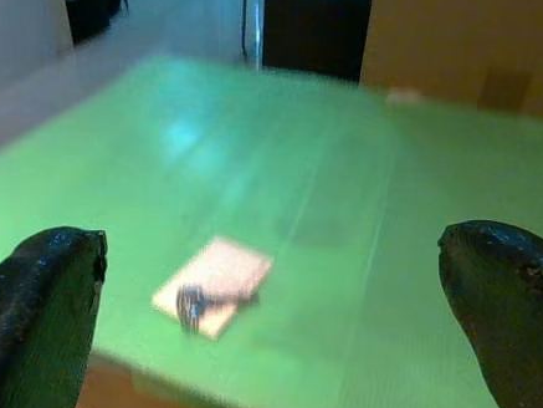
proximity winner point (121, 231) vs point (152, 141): point (121, 231)
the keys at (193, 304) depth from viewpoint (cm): 32.5
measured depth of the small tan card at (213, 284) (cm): 34.2
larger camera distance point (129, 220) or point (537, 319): point (129, 220)
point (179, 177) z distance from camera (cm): 44.9
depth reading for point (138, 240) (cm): 37.4
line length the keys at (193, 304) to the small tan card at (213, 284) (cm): 2.3
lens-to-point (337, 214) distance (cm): 42.1
